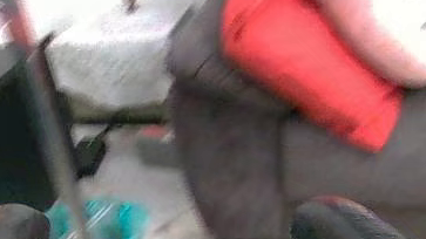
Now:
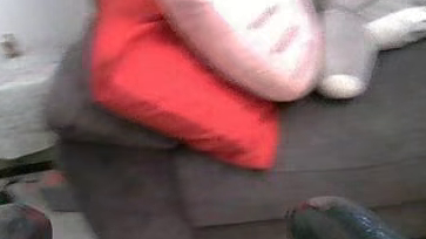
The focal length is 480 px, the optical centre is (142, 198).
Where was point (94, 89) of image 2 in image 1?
[222, 42]
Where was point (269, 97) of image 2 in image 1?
[396, 78]
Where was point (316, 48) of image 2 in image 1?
out of view
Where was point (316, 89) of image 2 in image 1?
out of view
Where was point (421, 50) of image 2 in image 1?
out of view
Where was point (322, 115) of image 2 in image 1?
out of view
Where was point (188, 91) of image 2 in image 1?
[315, 58]
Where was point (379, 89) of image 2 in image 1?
out of view
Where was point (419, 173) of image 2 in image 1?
out of view
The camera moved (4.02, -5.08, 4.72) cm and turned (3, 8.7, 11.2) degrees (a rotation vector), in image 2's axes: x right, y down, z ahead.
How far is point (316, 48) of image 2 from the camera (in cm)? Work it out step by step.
Same point in image 1: out of view, so can't triangulate
Depth ≈ 77.8 cm
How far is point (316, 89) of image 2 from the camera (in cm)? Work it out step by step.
Same point in image 1: out of view, so can't triangulate
Depth ≈ 82.6 cm
